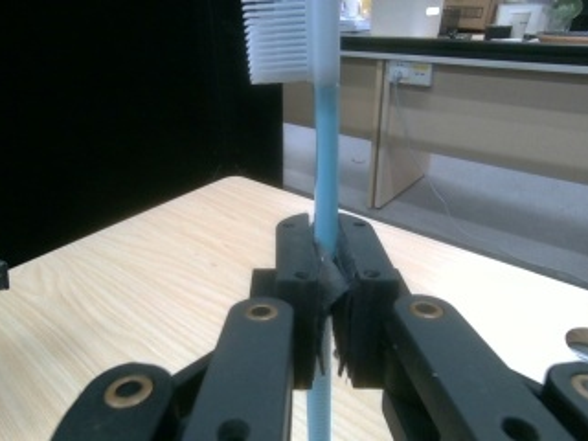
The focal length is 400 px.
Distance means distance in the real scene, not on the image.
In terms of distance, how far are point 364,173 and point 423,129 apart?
66.5 cm

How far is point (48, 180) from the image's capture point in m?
1.006

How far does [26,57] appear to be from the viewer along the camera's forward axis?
0.893 meters

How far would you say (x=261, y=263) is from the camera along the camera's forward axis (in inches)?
18.26

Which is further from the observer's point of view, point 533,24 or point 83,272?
point 533,24

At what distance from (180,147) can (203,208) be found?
0.862 m

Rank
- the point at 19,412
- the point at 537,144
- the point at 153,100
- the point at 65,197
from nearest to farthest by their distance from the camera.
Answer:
the point at 19,412 → the point at 65,197 → the point at 153,100 → the point at 537,144

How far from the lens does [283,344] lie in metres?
0.064

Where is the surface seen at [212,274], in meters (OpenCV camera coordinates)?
(-0.092, 0.061, 0.447)

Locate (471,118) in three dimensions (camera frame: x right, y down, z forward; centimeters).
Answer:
(64.6, -37.2, 146.7)

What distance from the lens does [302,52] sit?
0.293ft

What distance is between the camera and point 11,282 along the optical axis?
43.7 cm

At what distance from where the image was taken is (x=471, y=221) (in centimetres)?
179.0

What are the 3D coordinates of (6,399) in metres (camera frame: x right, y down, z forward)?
(-0.227, 0.142, 0.308)

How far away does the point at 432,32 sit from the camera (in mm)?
1494

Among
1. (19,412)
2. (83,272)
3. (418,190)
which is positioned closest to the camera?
(19,412)

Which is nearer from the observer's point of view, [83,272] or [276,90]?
[83,272]

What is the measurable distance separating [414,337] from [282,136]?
1.399m

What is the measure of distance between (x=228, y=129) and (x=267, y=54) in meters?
1.429

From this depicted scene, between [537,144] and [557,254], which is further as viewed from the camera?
[557,254]

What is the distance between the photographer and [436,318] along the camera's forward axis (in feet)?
0.231

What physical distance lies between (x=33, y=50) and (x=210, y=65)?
1.869ft

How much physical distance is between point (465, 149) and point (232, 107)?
0.891 metres
